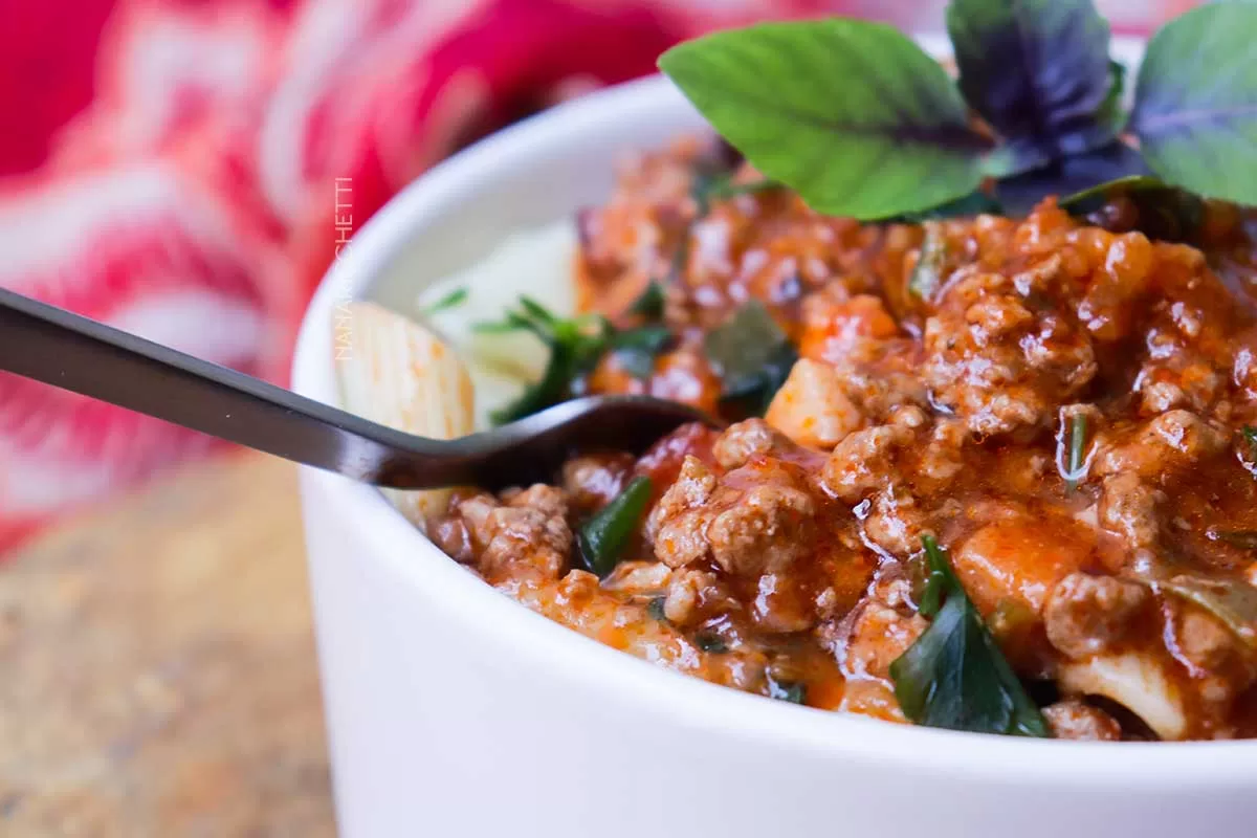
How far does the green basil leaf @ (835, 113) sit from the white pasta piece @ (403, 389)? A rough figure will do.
55 millimetres
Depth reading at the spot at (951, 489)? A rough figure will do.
193 millimetres
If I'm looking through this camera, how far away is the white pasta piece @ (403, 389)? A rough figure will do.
215 millimetres
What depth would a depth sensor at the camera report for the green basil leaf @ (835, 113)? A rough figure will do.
219 millimetres
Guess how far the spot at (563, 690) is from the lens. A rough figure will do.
173 millimetres
